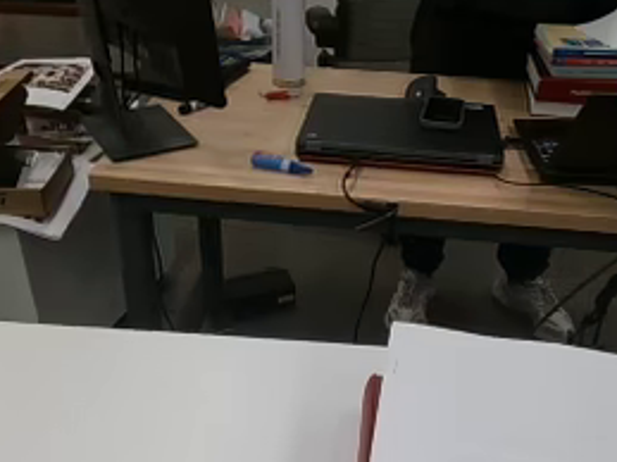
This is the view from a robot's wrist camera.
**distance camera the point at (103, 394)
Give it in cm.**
The camera is 66 centimeters from the point at (103, 394).

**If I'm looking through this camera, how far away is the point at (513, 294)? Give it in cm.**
Close to 203 centimeters.

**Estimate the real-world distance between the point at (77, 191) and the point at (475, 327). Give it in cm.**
Roughly 111 centimeters.

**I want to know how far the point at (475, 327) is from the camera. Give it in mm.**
Approximately 2013 millimeters.

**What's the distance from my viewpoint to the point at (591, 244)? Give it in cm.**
It's about 118 centimeters away.

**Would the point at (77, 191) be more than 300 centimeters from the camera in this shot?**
Nope

